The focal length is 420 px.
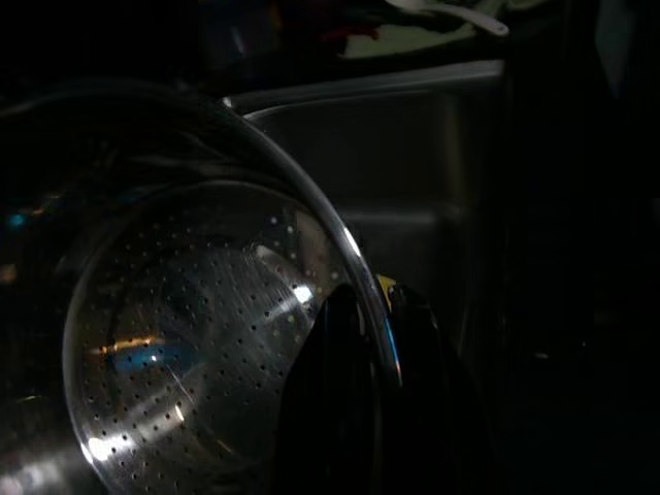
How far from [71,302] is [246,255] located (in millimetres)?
74

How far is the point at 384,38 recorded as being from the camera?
1.769ft

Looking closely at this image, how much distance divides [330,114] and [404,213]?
0.514 ft

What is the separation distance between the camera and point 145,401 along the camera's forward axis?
0.153m

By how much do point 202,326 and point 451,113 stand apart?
408 mm

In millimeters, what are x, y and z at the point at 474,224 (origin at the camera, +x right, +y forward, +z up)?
(171, 505, 20)

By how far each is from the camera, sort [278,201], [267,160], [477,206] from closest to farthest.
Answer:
[267,160] → [278,201] → [477,206]

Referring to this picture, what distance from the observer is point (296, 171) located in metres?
0.080

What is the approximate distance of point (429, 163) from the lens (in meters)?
0.512

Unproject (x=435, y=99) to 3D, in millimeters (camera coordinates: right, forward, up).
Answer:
(115, 469, 157)

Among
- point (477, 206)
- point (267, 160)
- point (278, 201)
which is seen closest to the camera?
point (267, 160)

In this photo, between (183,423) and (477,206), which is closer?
(183,423)

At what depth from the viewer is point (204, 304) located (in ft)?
0.477

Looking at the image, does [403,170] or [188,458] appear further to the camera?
[403,170]

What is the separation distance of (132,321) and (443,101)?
41.2 cm

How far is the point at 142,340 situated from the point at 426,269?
1.277ft

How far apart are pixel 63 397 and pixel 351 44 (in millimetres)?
525

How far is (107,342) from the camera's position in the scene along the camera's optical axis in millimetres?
158

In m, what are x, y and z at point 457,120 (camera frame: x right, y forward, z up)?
(0.140, 0.471, 0.135)

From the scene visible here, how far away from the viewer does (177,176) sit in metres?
0.137

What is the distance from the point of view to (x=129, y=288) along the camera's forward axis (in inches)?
6.15

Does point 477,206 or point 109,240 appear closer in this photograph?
point 109,240

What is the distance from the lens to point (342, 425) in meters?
0.069
